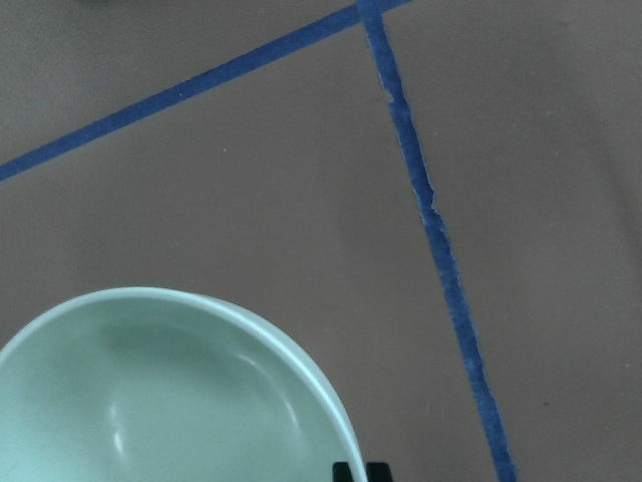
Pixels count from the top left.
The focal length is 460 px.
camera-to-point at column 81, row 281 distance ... 30.4 centimeters
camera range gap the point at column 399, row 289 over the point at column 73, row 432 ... 4.7 centimeters
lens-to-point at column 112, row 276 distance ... 29.6 centimeters
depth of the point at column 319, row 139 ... 24.6 centimeters
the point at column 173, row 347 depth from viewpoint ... 19.7 centimeters
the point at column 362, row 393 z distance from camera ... 25.6 centimeters
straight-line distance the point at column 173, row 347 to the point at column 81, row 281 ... 14.3 centimeters
